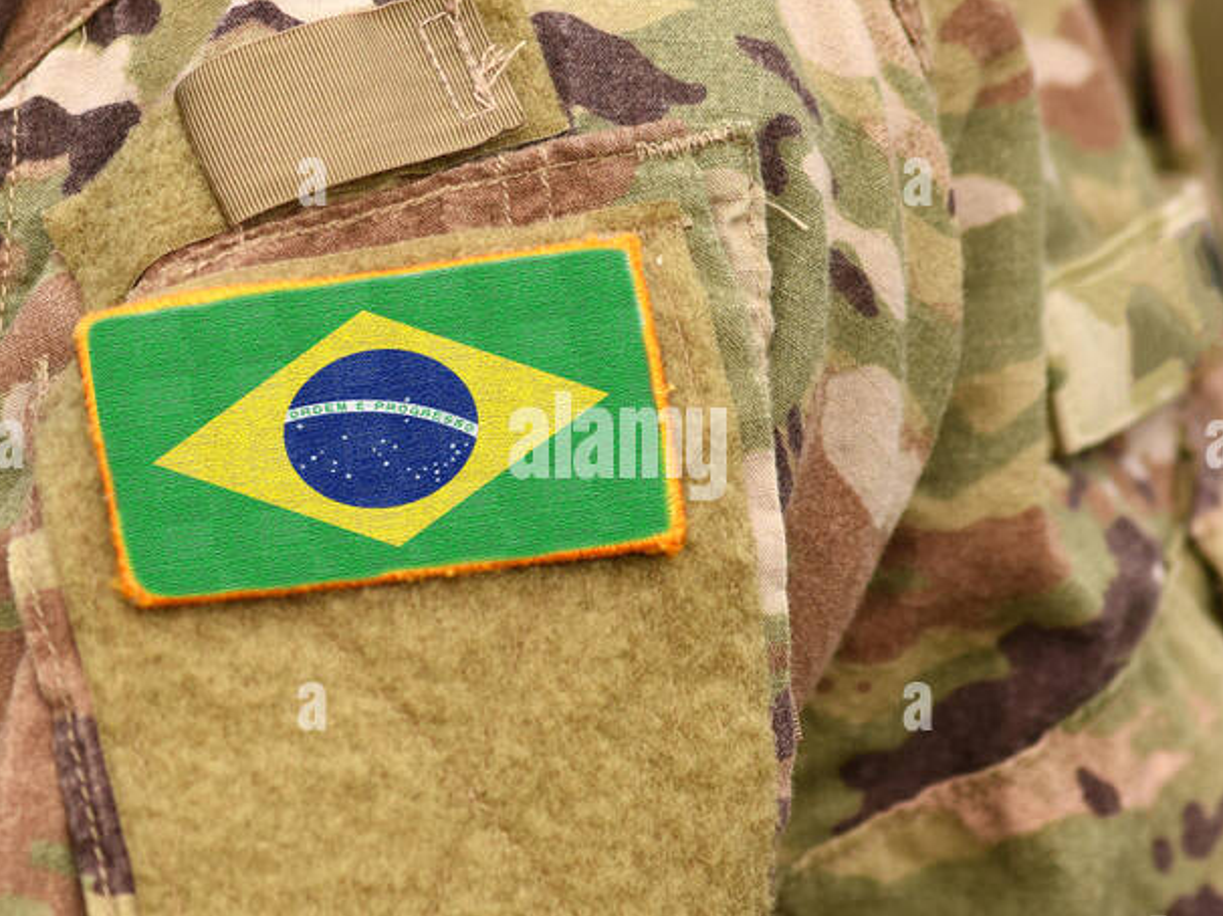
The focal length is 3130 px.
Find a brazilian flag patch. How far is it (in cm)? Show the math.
Position in the image: (384, 424)
Opposite edges: (101, 456), (662, 394)
Apparent span = √((662 - 101)² + (456 - 394)²) = 564 px
Physical span ≈ 8.0 cm
Distance from the camera = focal length × physical span / apparent span = 3130 × 8.0 / 564 = 44.4 cm
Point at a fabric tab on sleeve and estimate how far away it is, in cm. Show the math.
Position in the image: (352, 99)
Opposite edges: (190, 144), (523, 41)
Apparent span = √((523 - 190)² + (144 - 41)²) = 349 px
Physical span ≈ 5.0 cm
Distance from the camera = focal length × physical span / apparent span = 3130 × 5.0 / 349 = 44.8 cm
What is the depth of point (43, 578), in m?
0.437
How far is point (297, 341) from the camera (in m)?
0.441
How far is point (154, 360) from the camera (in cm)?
43.8
